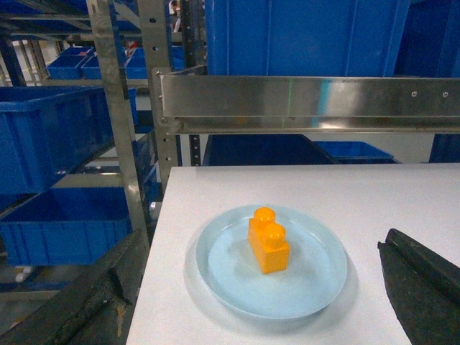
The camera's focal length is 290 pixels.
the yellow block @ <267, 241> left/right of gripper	right
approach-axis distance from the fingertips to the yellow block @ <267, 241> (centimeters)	17.2
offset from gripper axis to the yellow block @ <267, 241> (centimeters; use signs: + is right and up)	[2.8, -15.5]
